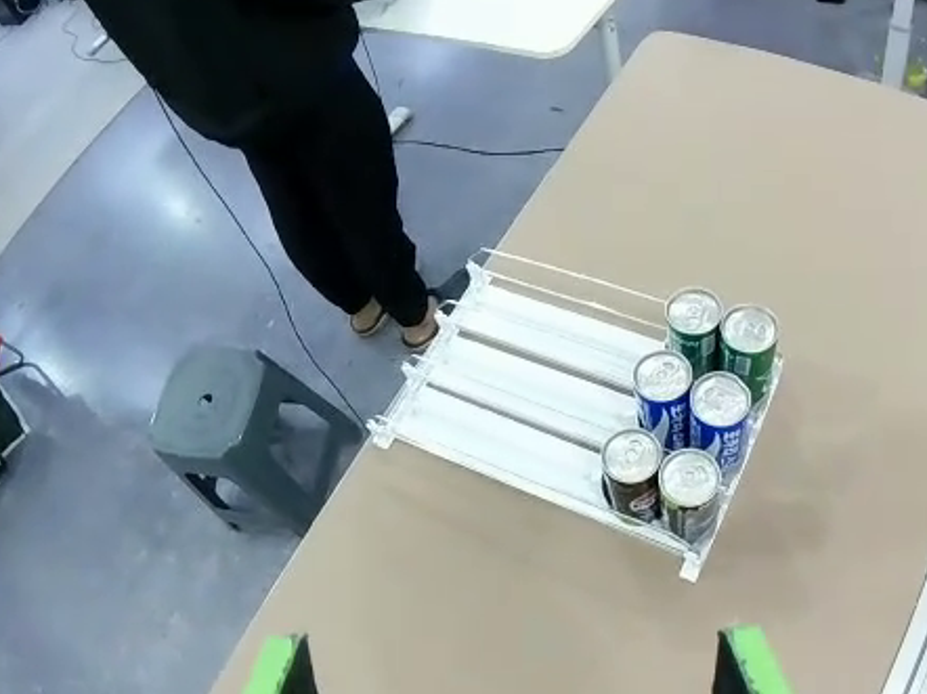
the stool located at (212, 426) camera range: 1.474m
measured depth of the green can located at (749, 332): 0.640m
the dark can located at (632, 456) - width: 0.044m
